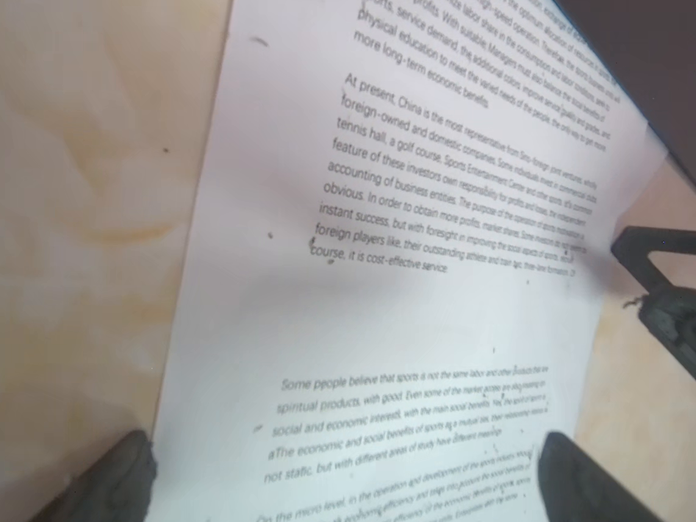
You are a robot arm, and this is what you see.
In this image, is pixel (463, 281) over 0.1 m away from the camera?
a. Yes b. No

a

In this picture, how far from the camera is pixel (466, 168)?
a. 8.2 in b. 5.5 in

b

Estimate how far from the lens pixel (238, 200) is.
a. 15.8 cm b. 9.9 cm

b

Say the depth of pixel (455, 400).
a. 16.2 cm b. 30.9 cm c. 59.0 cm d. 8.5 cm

a

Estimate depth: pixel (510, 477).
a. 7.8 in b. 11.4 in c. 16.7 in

a

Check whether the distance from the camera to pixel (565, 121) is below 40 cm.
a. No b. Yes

b

